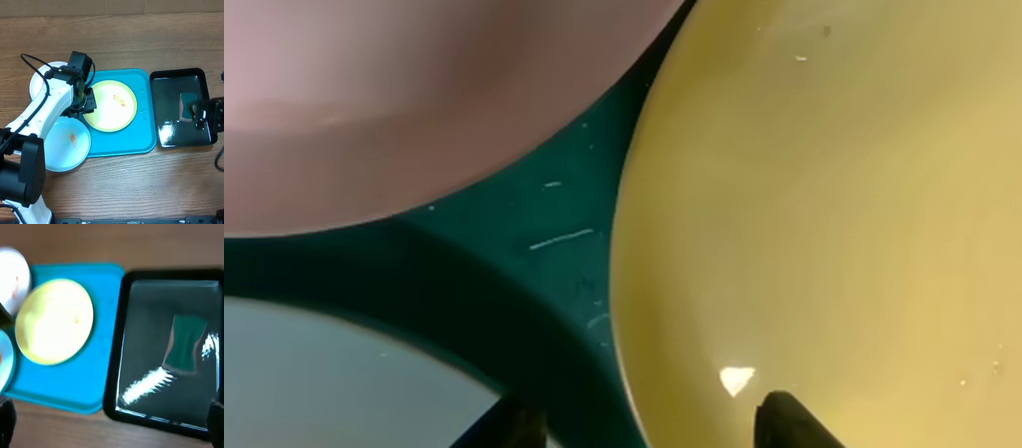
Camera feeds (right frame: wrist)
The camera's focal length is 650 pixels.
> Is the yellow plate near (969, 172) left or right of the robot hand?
Right
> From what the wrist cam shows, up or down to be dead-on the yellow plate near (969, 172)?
Up
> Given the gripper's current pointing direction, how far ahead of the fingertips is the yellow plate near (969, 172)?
5.1 cm
